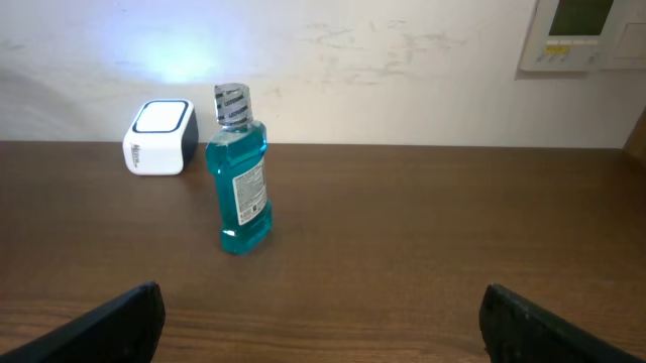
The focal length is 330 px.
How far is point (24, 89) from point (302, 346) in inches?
27.59

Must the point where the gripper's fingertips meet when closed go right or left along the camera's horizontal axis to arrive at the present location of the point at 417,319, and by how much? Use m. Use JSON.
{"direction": "right", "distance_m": 0.086}

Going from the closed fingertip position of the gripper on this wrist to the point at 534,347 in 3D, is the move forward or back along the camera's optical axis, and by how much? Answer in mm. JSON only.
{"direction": "back", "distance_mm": 23}

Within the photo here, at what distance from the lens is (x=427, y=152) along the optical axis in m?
0.599

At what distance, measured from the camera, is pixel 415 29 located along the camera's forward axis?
0.527 meters

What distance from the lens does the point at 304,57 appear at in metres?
0.557

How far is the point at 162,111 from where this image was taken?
0.544 meters

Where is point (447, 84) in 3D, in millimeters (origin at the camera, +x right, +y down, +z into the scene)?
(223, -168, 570)

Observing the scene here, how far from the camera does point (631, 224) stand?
412mm

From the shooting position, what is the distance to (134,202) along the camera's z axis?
0.453 metres

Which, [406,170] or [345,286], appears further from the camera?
[406,170]

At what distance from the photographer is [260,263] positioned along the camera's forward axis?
348 millimetres

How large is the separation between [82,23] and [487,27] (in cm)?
66.6

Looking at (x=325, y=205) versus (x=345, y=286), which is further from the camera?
(x=325, y=205)

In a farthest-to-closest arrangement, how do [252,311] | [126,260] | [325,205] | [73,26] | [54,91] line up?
[54,91], [73,26], [325,205], [126,260], [252,311]

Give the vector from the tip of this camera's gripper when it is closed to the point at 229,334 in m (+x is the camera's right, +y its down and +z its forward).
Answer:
(-0.076, 0.095, 0.179)

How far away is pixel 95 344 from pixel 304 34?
21.46 inches

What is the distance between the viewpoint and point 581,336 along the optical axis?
6.4 cm

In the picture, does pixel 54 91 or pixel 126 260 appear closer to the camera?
pixel 126 260

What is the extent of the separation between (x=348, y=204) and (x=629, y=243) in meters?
0.331

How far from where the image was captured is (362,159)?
0.572 metres

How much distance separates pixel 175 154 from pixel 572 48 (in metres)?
0.660

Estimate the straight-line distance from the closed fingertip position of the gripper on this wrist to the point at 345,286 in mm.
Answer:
237

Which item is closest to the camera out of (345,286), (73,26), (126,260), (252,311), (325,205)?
(252,311)

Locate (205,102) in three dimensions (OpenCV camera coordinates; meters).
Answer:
(-0.211, -0.144, 0.603)

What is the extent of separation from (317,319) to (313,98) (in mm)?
406

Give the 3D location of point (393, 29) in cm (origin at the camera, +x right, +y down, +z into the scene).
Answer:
(11.8, -24.4, 52.8)
